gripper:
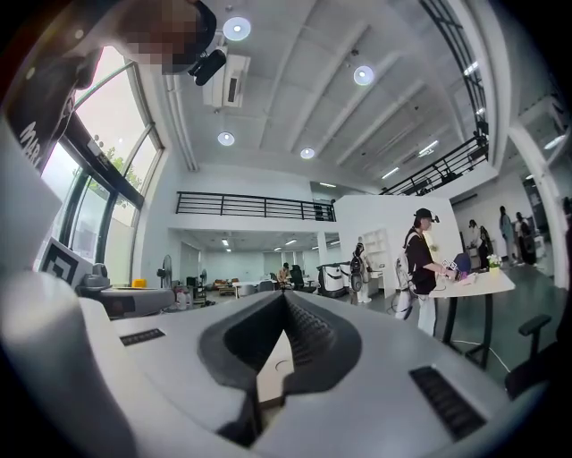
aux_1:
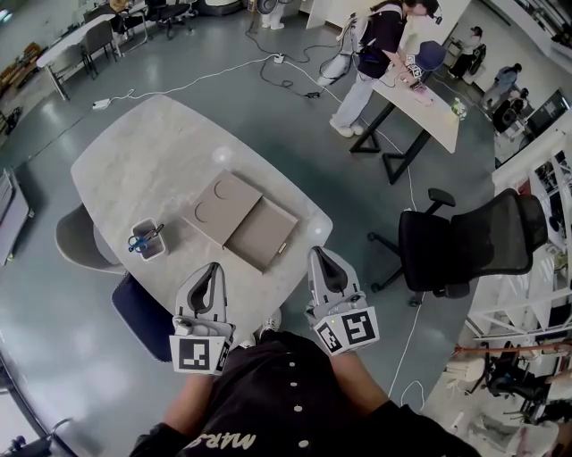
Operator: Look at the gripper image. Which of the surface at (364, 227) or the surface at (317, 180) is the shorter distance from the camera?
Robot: the surface at (364, 227)
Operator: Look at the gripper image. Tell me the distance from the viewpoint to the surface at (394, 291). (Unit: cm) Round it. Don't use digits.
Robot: two hundred eighty-nine centimetres
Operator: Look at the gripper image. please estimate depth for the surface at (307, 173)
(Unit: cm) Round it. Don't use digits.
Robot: five hundred ninety-two centimetres
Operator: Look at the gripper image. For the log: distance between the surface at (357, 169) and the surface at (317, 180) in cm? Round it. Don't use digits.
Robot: two hundred sixty-eight centimetres
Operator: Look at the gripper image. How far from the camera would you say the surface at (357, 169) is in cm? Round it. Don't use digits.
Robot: six hundred sixty-two centimetres
